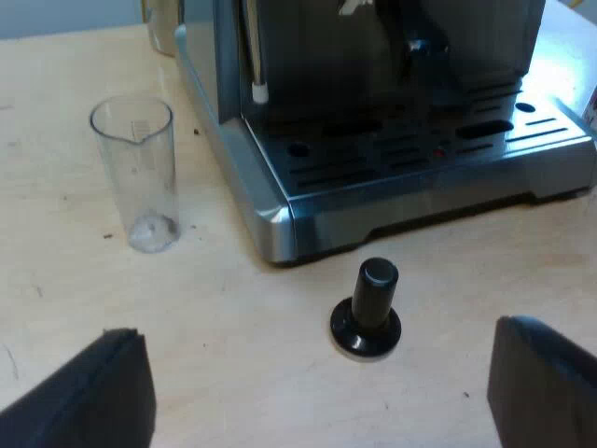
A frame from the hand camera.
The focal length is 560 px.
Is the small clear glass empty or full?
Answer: The small clear glass is empty.
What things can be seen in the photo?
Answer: An espresso machine, a small clear glass and a black tamper are on a light wooden surface.
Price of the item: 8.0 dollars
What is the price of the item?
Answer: 8.0 dollars
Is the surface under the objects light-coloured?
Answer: Yes, it is.
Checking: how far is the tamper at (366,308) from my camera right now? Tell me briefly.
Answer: Roughly 36.3 centimeters from the viewpoint.
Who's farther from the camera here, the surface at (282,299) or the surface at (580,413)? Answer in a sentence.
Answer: That would be the surface at (282,299).
